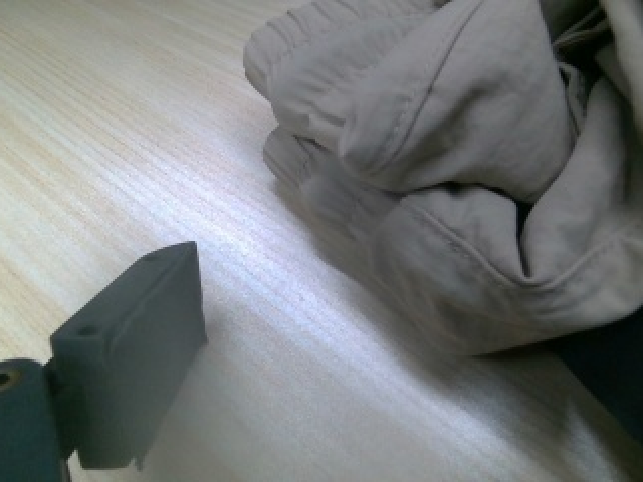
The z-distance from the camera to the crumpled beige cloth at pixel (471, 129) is 8.0 cm.
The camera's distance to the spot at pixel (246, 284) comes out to 11.0 cm.
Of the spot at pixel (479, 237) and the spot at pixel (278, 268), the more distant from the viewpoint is the spot at pixel (278, 268).
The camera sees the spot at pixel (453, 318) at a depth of 8.8 cm.
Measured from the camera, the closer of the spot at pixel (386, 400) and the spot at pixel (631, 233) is the spot at pixel (631, 233).
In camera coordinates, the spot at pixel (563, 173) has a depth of 7.9 cm.
